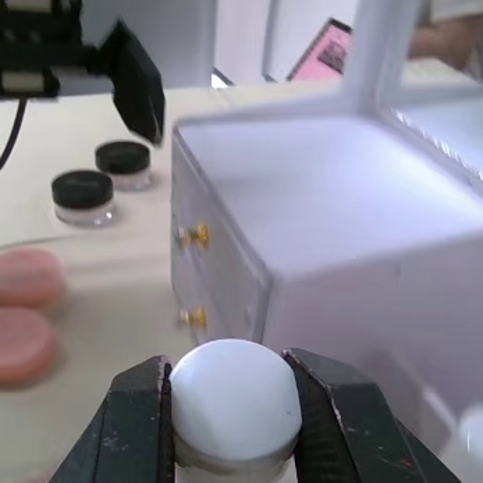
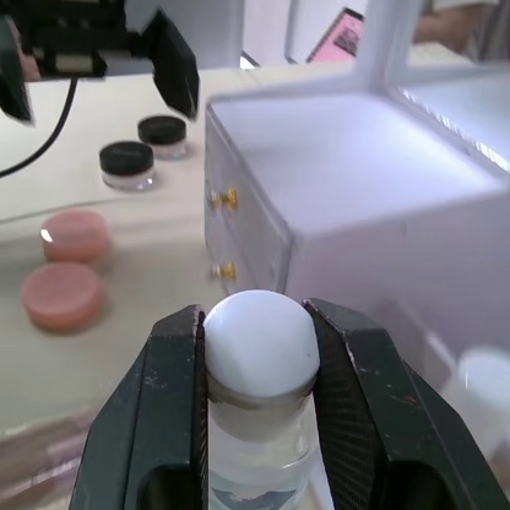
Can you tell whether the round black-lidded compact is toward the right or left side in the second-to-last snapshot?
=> left
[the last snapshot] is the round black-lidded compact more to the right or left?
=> left
